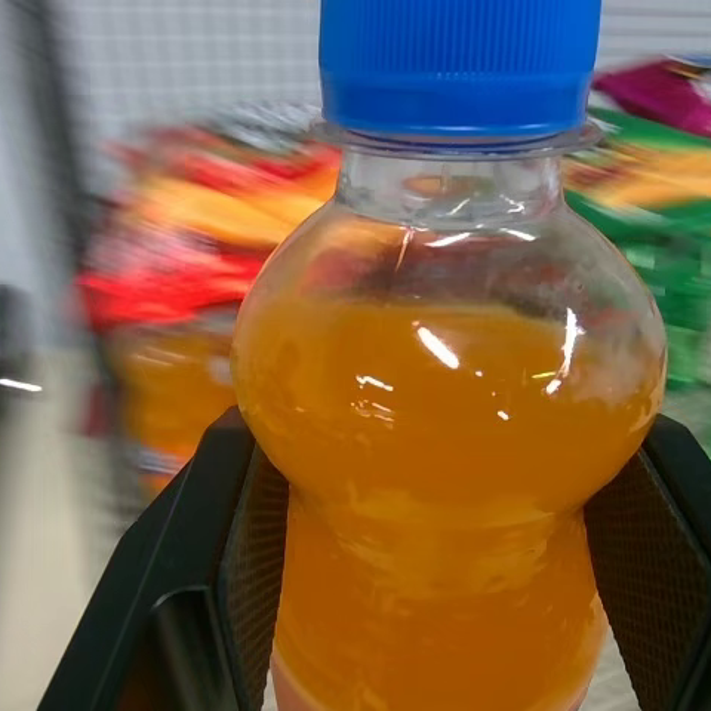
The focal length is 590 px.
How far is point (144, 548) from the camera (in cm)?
6.3
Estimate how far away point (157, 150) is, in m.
0.241
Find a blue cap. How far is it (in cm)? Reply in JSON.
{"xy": [459, 61], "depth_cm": 5.7}
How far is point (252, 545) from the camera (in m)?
0.068
